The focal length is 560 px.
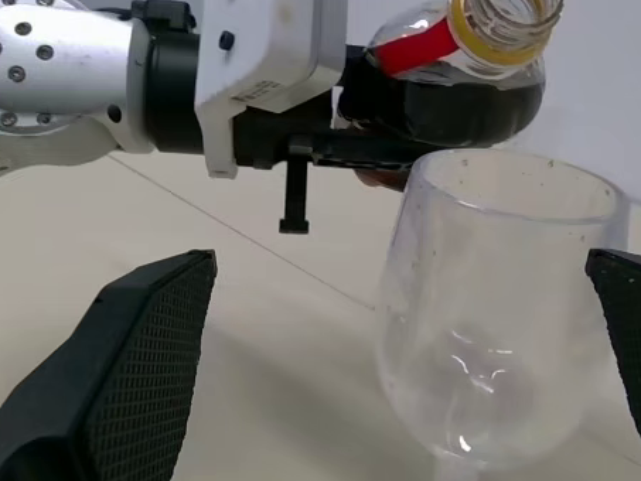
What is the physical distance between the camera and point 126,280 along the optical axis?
0.08 meters

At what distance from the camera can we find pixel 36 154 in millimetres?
215

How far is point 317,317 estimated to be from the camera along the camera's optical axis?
1.311 ft

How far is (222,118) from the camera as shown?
0.18 meters

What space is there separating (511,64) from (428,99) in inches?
1.29

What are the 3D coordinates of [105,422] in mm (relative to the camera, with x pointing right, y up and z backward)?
(-23, -20, -62)

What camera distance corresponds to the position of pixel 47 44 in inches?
7.64

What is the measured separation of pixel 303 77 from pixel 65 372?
109mm

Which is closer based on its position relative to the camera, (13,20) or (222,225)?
(13,20)

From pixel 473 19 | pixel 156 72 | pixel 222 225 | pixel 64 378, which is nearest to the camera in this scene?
pixel 64 378

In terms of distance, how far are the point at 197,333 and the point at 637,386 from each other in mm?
71

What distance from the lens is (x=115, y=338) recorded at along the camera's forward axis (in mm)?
68

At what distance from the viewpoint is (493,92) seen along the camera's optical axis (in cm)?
17.7

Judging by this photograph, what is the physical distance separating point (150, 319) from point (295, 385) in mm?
273

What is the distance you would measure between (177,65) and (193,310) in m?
0.14

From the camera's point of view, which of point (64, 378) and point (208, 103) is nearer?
point (64, 378)

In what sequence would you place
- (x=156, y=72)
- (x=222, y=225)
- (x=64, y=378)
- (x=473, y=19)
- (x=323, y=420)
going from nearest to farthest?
(x=64, y=378), (x=473, y=19), (x=156, y=72), (x=323, y=420), (x=222, y=225)

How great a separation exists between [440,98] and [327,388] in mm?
209

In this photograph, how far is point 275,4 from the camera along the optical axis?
143 millimetres

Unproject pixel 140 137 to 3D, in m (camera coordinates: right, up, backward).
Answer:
(-0.068, 0.039, -0.215)

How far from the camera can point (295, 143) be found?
7.81 inches

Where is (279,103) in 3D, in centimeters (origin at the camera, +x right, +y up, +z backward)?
(-1.2, 4.2, -16.9)

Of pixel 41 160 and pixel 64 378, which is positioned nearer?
pixel 64 378
